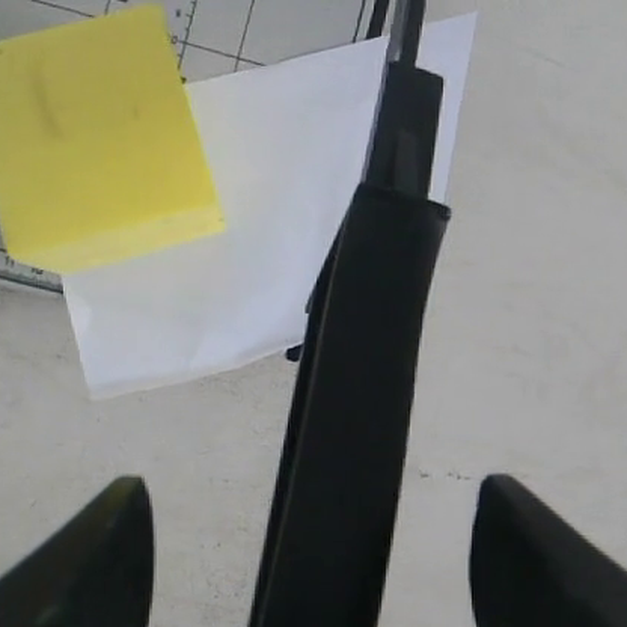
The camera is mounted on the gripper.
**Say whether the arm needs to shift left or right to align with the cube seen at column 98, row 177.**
It's left for the cube seen at column 98, row 177.

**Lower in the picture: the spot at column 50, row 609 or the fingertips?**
In the picture, the spot at column 50, row 609 appears lower than the fingertips.

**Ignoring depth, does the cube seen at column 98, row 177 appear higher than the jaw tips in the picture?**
Yes.

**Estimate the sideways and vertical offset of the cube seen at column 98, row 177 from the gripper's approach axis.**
The gripper should go 6.1 cm to the left and 3.8 cm up.

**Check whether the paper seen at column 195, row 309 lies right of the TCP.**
no

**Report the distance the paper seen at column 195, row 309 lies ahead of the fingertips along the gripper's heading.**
Close to 15.8 cm.

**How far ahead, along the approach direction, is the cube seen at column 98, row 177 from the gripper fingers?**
The cube seen at column 98, row 177 is 11.4 cm ahead.

